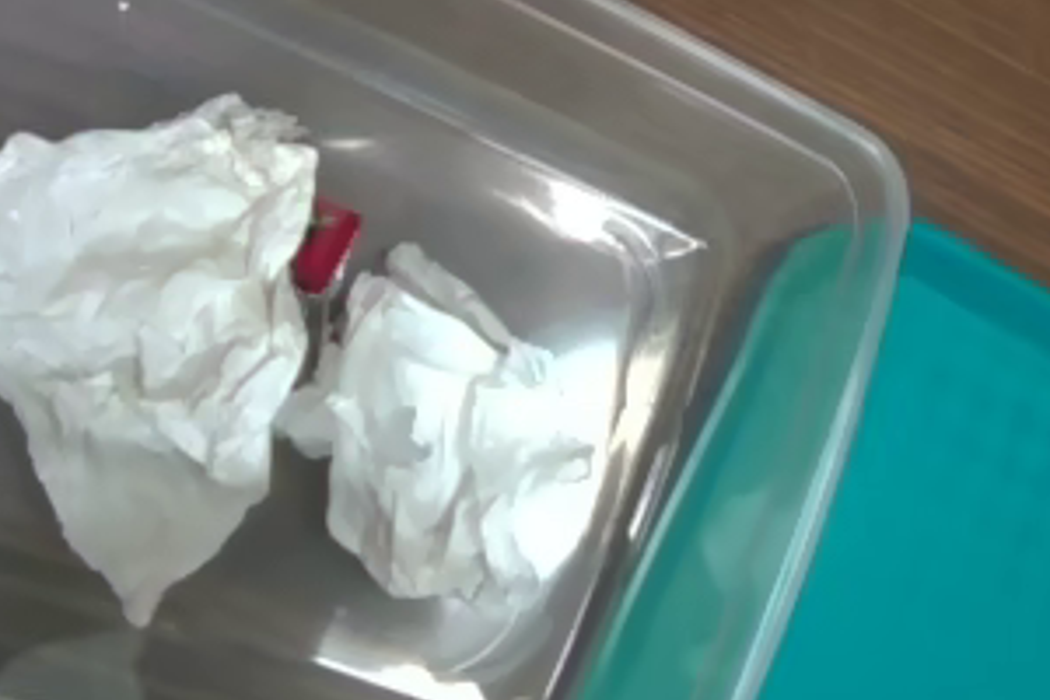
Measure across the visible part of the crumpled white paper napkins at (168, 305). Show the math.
Real span: about 8.7 cm
Edges: (7, 409), (310, 214)
Span in pixels = sqrt((310 - 7)^2 + (409 - 214)^2) = 360 px
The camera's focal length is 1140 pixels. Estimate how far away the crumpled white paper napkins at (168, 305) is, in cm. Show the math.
Distance = focal length * real span / span in pixels = 1140 * 8.7 / 360 = 27.6 cm
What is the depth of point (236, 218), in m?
0.28
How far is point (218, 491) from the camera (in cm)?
29.3
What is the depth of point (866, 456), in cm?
37.4
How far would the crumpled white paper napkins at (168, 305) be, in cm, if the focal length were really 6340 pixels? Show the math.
Distance = focal length * real span / span in pixels = 6340 * 8.7 / 360 = 153.2 cm
